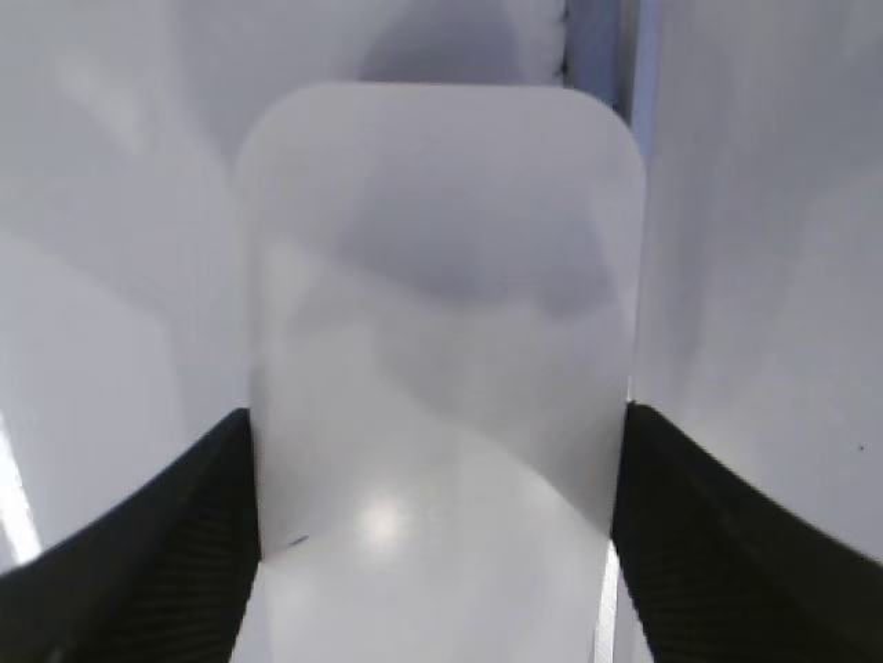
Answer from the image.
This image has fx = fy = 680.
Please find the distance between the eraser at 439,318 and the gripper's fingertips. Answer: The fingertips are 2.8 centimetres from the eraser at 439,318.
